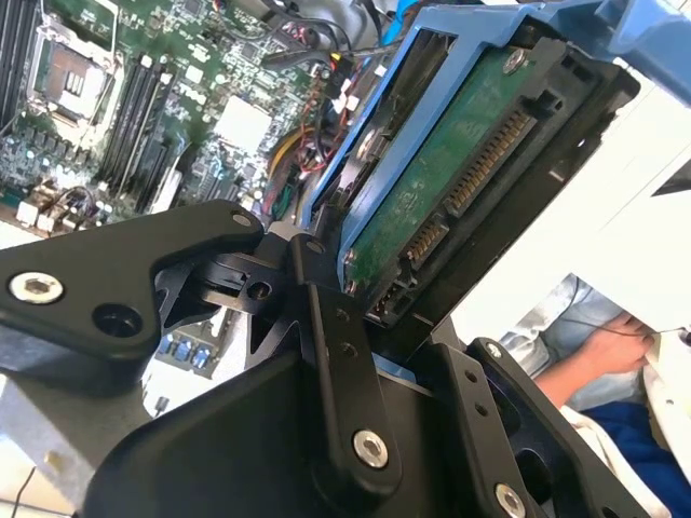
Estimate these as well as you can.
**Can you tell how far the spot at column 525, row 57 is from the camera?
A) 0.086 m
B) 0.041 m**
A

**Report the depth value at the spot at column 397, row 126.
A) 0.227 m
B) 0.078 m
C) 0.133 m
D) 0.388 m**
C

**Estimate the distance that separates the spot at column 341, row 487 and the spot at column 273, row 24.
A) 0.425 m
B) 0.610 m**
A

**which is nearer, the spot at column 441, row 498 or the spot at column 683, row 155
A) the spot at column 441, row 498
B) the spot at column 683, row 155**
A

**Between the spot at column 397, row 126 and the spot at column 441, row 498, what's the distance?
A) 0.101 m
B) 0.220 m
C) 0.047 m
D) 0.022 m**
A

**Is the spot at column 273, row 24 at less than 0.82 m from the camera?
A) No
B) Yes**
B

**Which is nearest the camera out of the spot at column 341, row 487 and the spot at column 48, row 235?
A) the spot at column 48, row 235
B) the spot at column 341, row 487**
B

